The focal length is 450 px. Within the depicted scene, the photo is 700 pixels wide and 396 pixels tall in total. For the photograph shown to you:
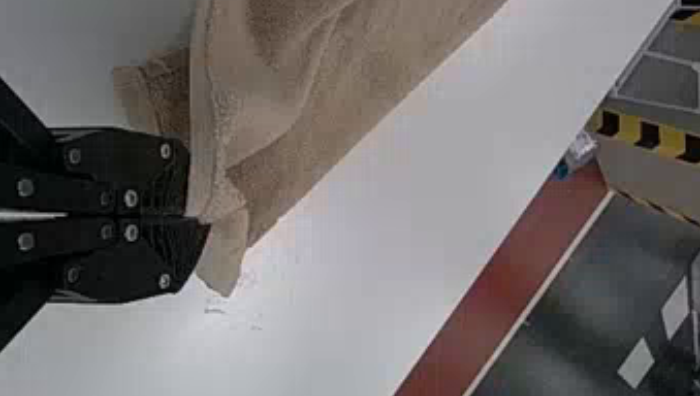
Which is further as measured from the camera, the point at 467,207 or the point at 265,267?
the point at 467,207

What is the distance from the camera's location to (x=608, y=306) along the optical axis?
3962 millimetres

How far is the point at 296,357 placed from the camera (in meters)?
0.425

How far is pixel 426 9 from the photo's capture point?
345 millimetres

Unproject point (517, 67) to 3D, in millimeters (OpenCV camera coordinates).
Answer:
(166, -130, 443)

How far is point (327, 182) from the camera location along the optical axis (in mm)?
360

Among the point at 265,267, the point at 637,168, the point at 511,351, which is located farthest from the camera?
the point at 511,351

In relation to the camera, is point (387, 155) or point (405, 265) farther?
point (405, 265)

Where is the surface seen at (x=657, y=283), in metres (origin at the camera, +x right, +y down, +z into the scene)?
(3.339, 0.930, 4.724)

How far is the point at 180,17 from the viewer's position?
0.823 feet

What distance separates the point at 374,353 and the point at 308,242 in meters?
0.197

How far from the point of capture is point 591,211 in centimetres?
281.9

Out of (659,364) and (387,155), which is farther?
(659,364)

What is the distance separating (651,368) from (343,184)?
27.557 feet

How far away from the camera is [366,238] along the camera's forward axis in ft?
1.361

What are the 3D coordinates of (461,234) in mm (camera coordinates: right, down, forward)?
(126, 41, 503)

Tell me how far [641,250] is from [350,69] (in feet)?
14.462

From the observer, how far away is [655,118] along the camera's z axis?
2.011 m

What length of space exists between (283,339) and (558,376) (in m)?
4.304

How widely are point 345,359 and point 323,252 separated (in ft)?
0.497

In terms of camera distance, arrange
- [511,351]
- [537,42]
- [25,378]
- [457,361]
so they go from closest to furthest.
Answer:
[25,378] < [537,42] < [457,361] < [511,351]

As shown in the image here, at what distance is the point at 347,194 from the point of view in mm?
378

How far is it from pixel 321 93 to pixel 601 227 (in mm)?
3256
